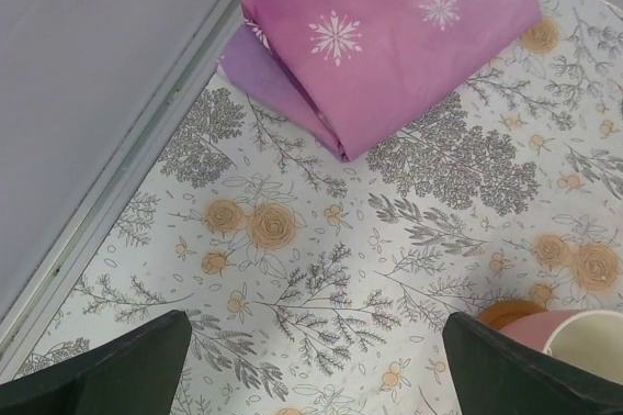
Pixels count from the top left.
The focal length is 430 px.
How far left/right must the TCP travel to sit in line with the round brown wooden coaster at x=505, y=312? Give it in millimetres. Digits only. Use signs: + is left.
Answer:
-150
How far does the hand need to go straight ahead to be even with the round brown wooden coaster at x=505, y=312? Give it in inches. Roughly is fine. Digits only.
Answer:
4
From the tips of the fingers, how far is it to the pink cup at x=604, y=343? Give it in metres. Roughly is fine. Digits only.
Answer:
0.23
